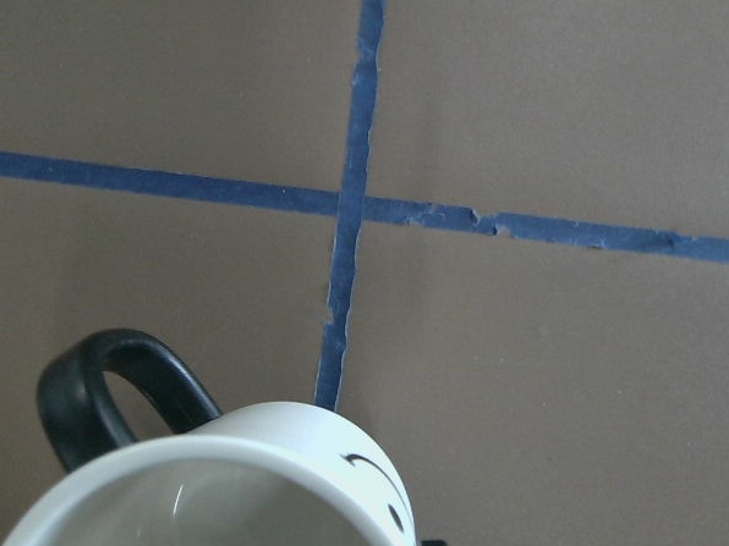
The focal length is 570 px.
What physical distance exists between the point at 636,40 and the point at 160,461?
8.87 inches

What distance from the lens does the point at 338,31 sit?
22.4 centimetres

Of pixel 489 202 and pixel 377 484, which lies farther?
pixel 489 202

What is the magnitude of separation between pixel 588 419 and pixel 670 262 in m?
0.070

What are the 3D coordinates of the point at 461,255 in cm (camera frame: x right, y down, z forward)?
(3.8, -0.7, 22.2)

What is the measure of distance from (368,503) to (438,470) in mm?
86

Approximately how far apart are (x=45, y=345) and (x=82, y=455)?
121mm

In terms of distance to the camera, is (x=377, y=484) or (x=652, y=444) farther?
(x=652, y=444)

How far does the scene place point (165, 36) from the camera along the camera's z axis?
225mm

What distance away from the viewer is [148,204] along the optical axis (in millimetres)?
224

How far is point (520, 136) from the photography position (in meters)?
0.223

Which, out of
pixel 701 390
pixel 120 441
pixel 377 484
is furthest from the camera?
pixel 701 390

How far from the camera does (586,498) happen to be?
221 mm

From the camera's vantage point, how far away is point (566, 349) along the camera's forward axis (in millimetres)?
221

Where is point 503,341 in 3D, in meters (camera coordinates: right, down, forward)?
(0.054, 0.027, 0.222)

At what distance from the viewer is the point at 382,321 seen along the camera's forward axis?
8.75 inches

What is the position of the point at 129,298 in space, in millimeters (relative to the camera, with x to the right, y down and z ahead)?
(-92, 10, 224)

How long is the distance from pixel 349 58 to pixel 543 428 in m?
0.165

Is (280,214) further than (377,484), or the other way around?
(280,214)

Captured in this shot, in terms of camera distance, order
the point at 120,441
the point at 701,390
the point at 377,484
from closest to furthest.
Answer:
1. the point at 120,441
2. the point at 377,484
3. the point at 701,390

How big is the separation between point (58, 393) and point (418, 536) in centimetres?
15.1

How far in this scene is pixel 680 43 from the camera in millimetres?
223

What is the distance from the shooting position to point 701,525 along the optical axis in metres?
0.220
